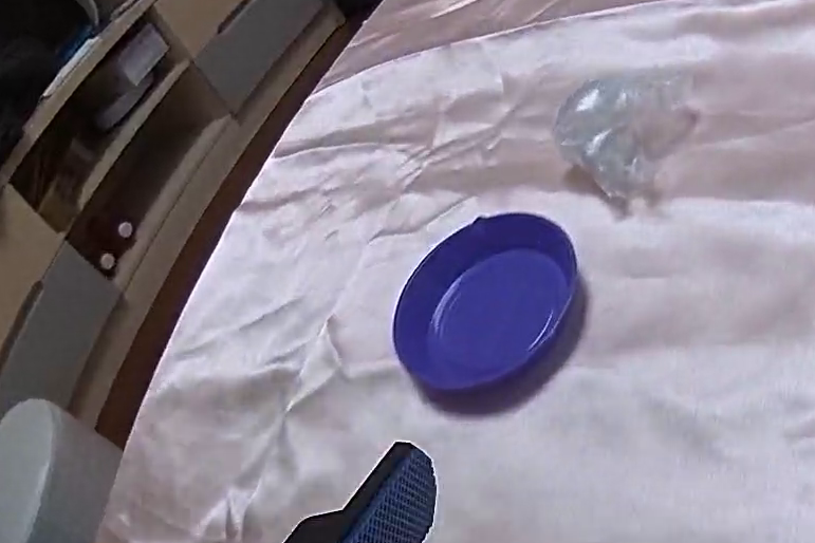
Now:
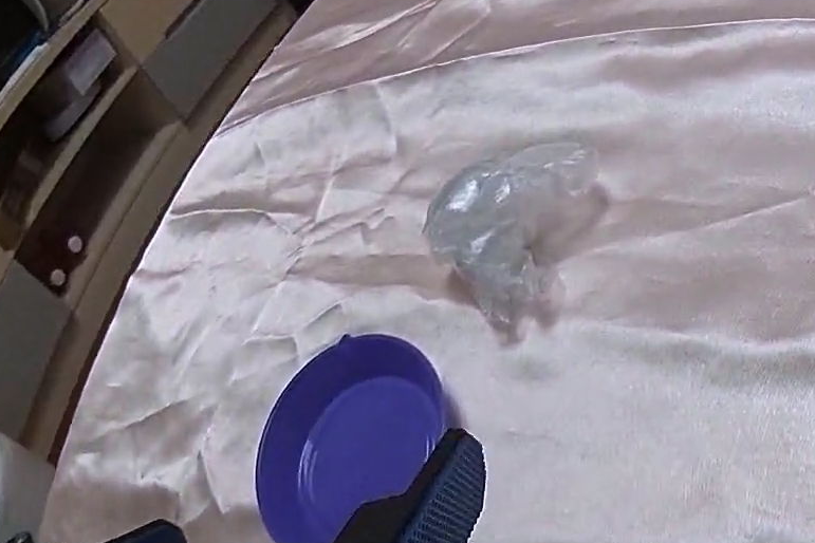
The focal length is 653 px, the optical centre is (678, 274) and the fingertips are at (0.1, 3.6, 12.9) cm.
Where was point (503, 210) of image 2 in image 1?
[619, 113]
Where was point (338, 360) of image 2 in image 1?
[472, 239]
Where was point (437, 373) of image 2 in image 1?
[569, 238]
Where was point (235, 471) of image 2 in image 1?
[365, 339]
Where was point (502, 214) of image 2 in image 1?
[618, 117]
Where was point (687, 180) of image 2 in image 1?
[759, 100]
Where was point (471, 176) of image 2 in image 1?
[593, 87]
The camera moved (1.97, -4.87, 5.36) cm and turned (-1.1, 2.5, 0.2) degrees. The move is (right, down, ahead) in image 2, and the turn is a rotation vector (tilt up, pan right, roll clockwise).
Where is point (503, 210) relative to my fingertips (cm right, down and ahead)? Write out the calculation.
Same point in image 1: (619, 113)
Lens distortion: small
Without the rotation = (619, 113) rotated by (1.1, -2.5, -0.2) degrees = (589, 99)
Disparity in y = 99 - 210 = -111 px
Pixels from centre = 99 - 274 = -175 px
Depth = (focal length * move down - pixels from centre * move ahead) / disparity = (653 * (-4.87) - (-175) * 5.36) / (-111) = (-3180.11 - (-938)) / (-111) = -2242.11 / (-111) = 20.2 cm
Right of the camera: about -5.6 cm
Down from the camera: about -2.0 cm
Offset = (right, down, depth) - fingertips = (-5.6, -2.0, 20.2) - (0.1, 3.6, 12.9) = (-5.7, -5.6, 7.3) cm
Between the fingers? no
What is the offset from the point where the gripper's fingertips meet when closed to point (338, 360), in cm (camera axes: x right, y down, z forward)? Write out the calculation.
Same point in image 1: (472, 239)
Lens distortion: too large to triangulate
Depth by eye: about 19.8 cm
Right of the camera: about -11.5 cm
Down from the camera: about 2.9 cm
Offset = (right, down, depth) - fingertips = (-11.5, 2.9, 19.8) - (0.1, 3.6, 12.9) = (-11.6, -0.7, 6.9) cm
Between the fingers? no
